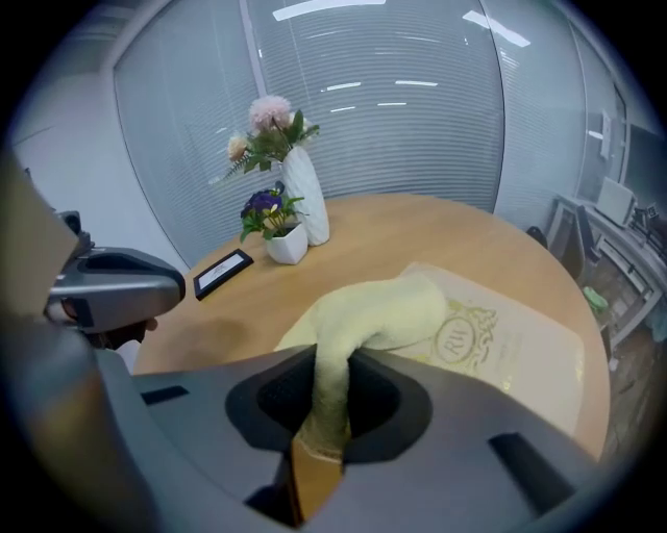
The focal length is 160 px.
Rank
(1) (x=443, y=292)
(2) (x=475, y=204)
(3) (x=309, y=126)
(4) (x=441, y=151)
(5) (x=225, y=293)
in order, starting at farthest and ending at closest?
(2) (x=475, y=204), (4) (x=441, y=151), (5) (x=225, y=293), (3) (x=309, y=126), (1) (x=443, y=292)

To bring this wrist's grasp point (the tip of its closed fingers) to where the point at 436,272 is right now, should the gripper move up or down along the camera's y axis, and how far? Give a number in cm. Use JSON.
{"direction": "up", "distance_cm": 4.8}

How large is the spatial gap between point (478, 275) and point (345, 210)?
421mm

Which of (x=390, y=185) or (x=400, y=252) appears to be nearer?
(x=400, y=252)

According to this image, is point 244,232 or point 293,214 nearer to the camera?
point 244,232

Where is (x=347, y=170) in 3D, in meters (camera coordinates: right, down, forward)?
(0.048, -0.421, 0.615)

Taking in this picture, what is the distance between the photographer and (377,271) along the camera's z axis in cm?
24.7

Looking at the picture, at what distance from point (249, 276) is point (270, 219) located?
138mm

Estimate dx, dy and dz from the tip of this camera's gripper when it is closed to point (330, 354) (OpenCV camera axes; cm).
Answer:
(0.3, 0.3, -1.3)

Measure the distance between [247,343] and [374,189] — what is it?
2.369 ft

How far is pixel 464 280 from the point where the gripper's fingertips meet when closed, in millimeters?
151

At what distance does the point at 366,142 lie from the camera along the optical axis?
54.0 cm

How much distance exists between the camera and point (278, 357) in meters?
0.080

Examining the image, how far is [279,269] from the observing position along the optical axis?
1.005 ft

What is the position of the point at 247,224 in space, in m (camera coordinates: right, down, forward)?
(-0.156, -0.076, 0.250)

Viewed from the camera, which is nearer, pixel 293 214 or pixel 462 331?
pixel 462 331

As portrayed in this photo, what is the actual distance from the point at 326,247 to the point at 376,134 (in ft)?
1.841

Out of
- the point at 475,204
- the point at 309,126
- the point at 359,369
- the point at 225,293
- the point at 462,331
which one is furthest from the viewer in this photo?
the point at 475,204

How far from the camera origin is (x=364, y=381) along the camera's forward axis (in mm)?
75

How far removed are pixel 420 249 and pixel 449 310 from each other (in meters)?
0.178

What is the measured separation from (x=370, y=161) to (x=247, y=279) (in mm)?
647

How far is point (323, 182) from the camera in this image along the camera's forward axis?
650mm

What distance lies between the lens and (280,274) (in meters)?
0.292

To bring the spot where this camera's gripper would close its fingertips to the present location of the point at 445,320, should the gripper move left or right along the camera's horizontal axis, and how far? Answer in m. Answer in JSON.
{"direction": "right", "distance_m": 0.099}

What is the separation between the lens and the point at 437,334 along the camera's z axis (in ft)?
0.354

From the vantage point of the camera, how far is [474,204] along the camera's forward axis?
0.652m

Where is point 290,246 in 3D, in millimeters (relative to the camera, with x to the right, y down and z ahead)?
(-83, -38, 276)
